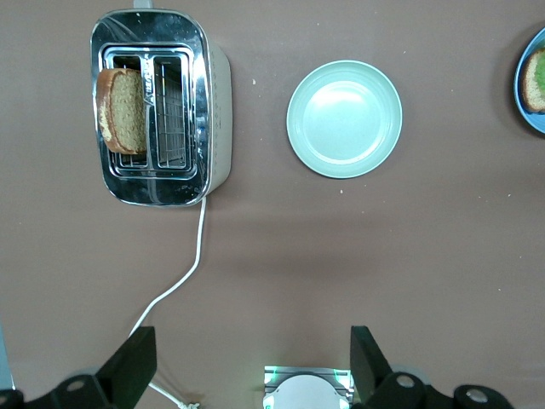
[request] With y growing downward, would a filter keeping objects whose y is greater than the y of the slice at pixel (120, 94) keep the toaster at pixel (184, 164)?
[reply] yes
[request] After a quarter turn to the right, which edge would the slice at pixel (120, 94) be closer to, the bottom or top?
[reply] top
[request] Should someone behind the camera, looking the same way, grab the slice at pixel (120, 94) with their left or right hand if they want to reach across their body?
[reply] right
